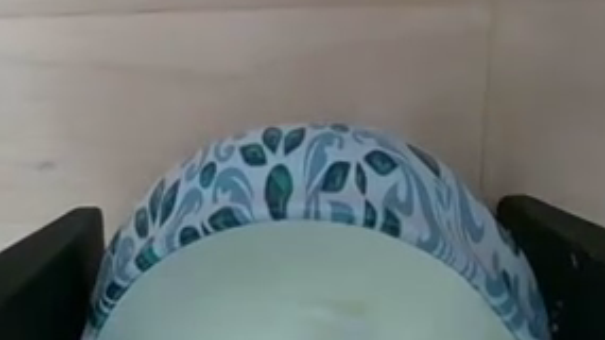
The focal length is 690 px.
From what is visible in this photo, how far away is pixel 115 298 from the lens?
0.083m

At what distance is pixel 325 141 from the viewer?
0.085 m

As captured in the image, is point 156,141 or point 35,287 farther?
point 156,141

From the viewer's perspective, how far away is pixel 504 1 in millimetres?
86

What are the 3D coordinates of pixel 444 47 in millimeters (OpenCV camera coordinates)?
(18, -16, 90)

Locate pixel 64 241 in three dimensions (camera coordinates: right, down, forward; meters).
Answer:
(-0.031, 0.009, 0.089)

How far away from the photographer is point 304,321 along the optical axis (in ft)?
0.286

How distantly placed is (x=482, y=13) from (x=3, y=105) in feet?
0.228

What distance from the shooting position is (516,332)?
8.2cm

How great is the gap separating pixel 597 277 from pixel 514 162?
0.018 m

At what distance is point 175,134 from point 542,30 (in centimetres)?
5.1

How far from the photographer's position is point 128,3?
0.296ft

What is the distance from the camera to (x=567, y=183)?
0.098m

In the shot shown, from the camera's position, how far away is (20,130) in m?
0.101

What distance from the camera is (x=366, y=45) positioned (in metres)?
0.091

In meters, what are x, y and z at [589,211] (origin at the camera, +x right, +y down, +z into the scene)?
(0.039, 0.005, 0.100)

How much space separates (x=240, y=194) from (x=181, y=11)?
28 millimetres

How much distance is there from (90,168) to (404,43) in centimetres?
5.1

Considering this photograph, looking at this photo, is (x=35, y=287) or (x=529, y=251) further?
(x=529, y=251)

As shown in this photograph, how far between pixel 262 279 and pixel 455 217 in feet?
0.078
